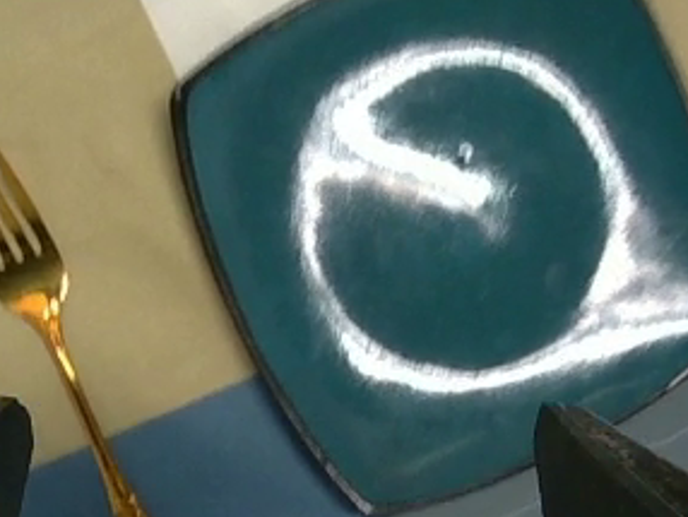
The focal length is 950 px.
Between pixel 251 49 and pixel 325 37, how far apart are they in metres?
0.026

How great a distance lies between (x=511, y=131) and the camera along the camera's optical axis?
34.3 centimetres

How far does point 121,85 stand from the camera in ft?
1.101

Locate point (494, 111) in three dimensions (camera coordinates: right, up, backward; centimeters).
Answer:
(5.3, 5.2, -34.2)

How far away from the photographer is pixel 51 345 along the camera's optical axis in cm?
33.3

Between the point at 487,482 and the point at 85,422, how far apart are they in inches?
5.83

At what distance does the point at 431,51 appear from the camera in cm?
33.7

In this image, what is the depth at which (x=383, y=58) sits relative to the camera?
0.334 metres

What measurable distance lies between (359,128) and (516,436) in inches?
4.93

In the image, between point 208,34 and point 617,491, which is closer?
point 617,491

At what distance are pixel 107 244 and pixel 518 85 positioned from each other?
0.157m

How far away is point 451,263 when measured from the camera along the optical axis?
34.0 centimetres

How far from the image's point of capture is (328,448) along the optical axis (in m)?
0.334

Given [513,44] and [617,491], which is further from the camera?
[513,44]

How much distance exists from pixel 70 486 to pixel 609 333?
0.205 metres

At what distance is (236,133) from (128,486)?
5.25 inches

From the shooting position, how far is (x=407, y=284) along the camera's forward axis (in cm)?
33.8

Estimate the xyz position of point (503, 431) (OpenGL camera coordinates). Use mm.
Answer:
(58, -64, -345)

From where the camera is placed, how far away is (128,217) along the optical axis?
1.104 ft

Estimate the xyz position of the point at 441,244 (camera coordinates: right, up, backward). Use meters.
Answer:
(0.034, 0.005, -0.340)
